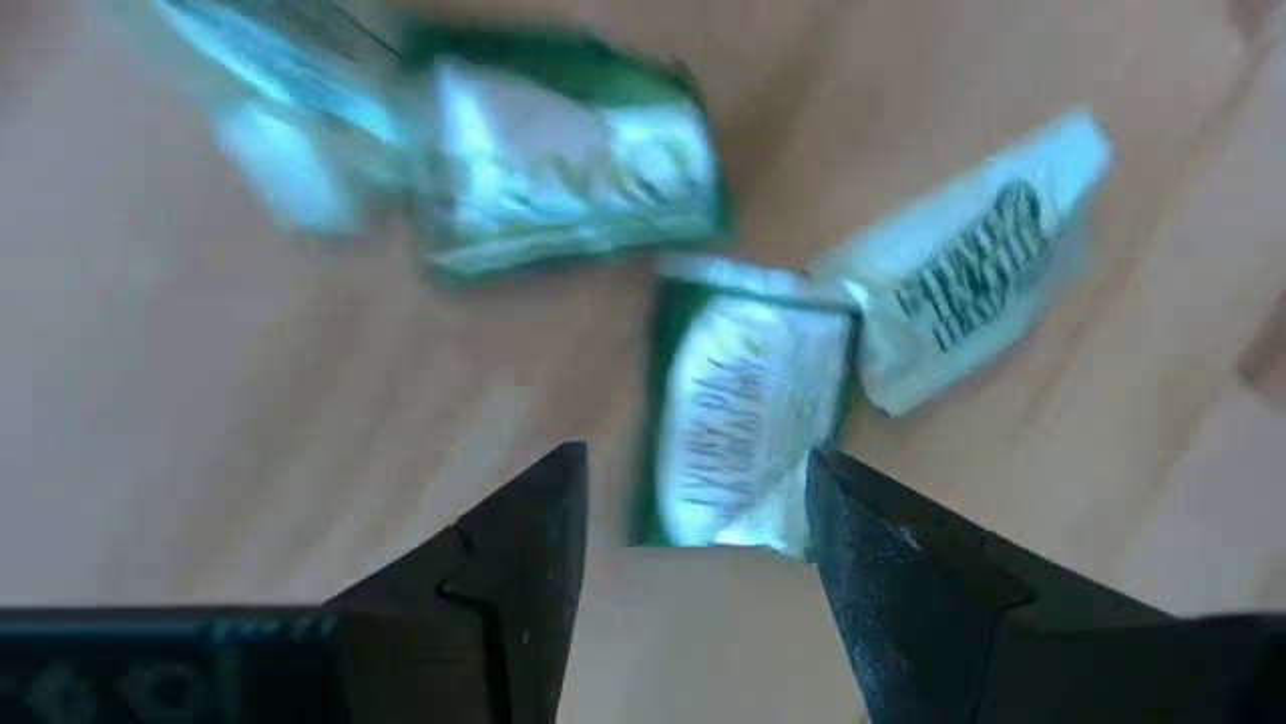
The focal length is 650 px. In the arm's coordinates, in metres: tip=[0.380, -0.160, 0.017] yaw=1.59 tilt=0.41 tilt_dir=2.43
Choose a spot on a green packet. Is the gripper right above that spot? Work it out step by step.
Green packet: pixel (752, 330)
Spot straight below the gripper: (692, 472)
Offset right in the image: about 0.011 m
Offset up in the image: about 0.026 m
Image right, in the arm's axes = (cos(yaw), sin(yaw)) = (cos(1.59), sin(1.59)) = (-0.019, 1.000)
Image up, in the arm's axes = (-sin(yaw), cos(yaw)) = (-1.000, -0.019)
Move = offset right * image right + offset up * image up = 0.011 * (-0.019, 1.000) + 0.026 * (-1.000, -0.019) = (-0.026, 0.011) m
Goal = tip + move = (0.380, -0.160) + (-0.026, 0.011) = (0.354, -0.149) m
Distance to move = sqrt((-0.026)^2 + 0.011^2) = 0.028 m
Lined up (within 0.02 m)? 0.028 >= 0.02, so no
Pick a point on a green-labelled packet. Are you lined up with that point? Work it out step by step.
Green-labelled packet: pixel (565, 161)
Spot straight below the gripper: (692, 472)
Offset right in the image: about -0.023 m
Offset up in the image: about 0.052 m
Image right, in the arm's axes = (cos(yaw), sin(yaw)) = (cos(1.59), sin(1.59)) = (-0.019, 1.000)
Image up, in the arm's axes = (-sin(yaw), cos(yaw)) = (-1.000, -0.019)
Move = offset right * image right + offset up * image up = -0.023 * (-0.019, 1.000) + 0.052 * (-1.000, -0.019) = (-0.052, -0.024) m
Goal = tip + move = (0.380, -0.160) + (-0.052, -0.024) = (0.328, -0.184) m
Distance to move = sqrt((-0.052)^2 + (-0.024)^2) = 0.057 m
Lined up (within 0.02 m)? 0.057 >= 0.02, so no
